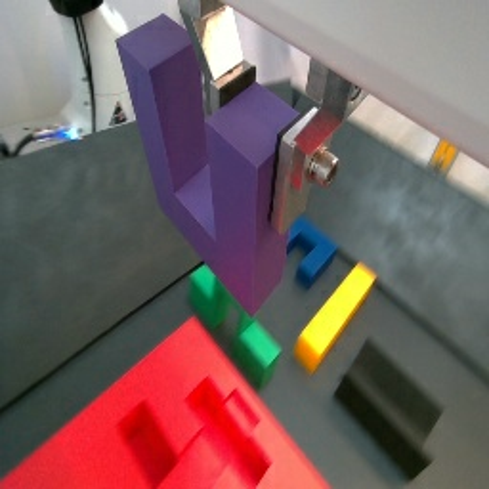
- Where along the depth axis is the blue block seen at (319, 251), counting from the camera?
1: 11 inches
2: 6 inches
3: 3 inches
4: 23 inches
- 4
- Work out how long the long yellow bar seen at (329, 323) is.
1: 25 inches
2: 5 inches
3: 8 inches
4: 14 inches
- 3
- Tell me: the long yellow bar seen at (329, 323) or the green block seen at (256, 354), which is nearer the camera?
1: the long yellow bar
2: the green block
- 2
